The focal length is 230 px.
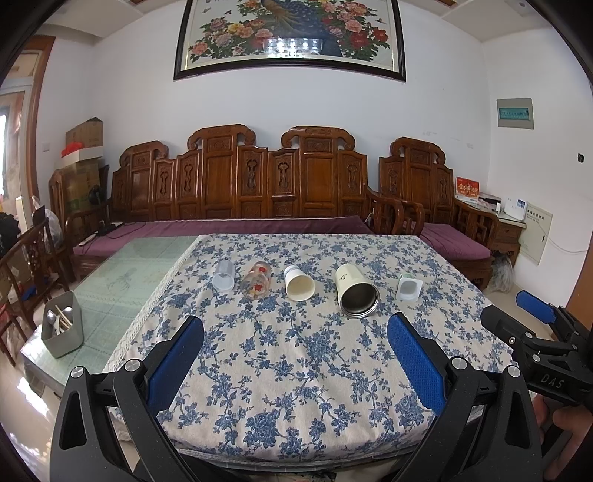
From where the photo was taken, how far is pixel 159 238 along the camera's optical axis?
36.21 inches

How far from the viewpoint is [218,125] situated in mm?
1441

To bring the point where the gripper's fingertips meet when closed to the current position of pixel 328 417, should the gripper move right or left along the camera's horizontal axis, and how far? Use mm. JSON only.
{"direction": "right", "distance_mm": 49}

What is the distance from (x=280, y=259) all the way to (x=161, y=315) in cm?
41.4

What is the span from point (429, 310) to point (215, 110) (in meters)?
1.777

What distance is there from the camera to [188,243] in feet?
2.824

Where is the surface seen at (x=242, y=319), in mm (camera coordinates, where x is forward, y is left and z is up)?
(480, 120, -150)

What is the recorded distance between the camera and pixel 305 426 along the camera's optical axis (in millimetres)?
262

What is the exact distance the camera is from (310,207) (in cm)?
156.3

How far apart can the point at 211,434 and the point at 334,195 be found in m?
1.528

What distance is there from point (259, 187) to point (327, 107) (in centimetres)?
78.5

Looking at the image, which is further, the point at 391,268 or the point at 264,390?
the point at 391,268

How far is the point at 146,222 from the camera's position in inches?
59.33

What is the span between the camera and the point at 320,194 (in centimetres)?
155.4

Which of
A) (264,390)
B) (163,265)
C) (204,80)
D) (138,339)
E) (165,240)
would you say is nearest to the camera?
(264,390)

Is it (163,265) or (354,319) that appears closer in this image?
(354,319)

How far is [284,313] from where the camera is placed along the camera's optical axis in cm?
50.5

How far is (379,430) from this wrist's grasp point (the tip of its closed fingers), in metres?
0.285

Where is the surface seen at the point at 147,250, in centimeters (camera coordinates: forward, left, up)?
(79.8, 61.6, 0.5)

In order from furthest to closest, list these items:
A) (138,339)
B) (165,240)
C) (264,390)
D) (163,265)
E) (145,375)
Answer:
(165,240), (163,265), (138,339), (264,390), (145,375)

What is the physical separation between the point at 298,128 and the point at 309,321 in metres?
1.403

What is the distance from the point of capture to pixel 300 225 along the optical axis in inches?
54.86

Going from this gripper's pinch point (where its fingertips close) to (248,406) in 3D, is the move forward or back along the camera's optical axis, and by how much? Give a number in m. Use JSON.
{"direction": "forward", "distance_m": 0.159}

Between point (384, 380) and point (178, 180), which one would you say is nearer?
point (384, 380)

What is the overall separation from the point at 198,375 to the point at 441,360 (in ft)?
1.281

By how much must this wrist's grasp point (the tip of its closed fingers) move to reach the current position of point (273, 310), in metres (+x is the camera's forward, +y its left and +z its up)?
(0.384, 0.052, -0.101)

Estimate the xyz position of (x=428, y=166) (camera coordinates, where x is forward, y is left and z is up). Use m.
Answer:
(1.502, -1.055, 0.683)
